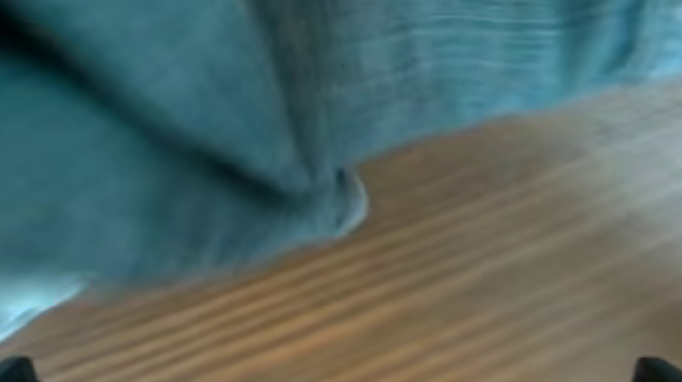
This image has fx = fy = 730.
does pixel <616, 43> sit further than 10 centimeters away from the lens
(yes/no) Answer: Yes
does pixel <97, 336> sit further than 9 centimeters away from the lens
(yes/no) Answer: Yes
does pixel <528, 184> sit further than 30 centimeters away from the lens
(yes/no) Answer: No
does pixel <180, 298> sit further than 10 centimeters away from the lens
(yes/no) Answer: Yes
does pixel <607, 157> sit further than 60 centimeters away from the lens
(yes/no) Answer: No
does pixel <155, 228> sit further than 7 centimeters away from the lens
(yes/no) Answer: Yes
